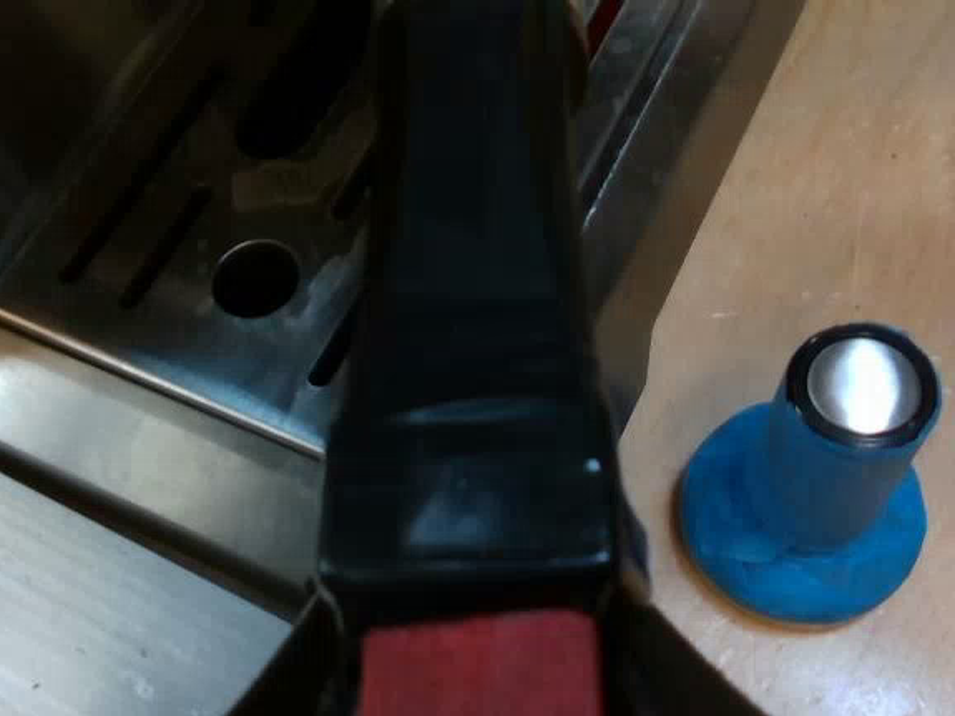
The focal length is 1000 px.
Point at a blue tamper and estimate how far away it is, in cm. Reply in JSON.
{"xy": [806, 482], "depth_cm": 18.2}
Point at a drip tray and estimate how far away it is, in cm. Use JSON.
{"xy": [142, 233], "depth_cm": 22.2}
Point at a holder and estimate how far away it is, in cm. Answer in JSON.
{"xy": [474, 333], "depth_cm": 9.4}
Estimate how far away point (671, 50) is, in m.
0.223
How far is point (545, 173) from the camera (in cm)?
10.4
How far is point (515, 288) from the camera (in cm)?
9.6
